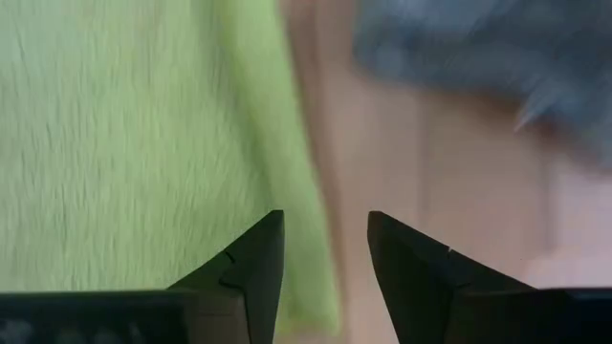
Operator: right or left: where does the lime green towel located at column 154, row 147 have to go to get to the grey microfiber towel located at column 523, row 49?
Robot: right
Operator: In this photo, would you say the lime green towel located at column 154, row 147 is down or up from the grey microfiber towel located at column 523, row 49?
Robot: down
